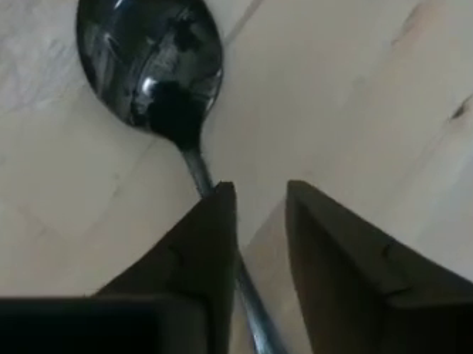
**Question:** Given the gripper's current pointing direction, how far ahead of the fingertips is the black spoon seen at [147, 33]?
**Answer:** 3.0 centimeters

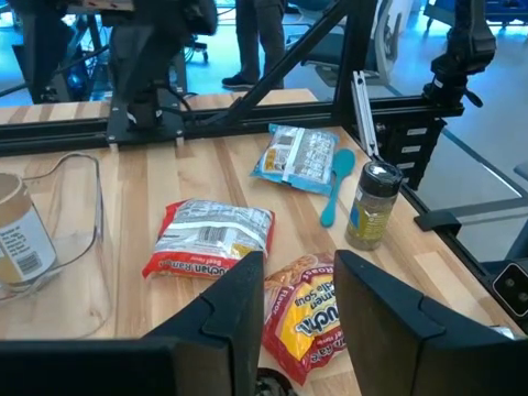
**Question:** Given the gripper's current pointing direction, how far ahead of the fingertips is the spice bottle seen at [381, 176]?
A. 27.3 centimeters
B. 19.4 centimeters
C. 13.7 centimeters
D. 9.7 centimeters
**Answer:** A. 27.3 centimeters

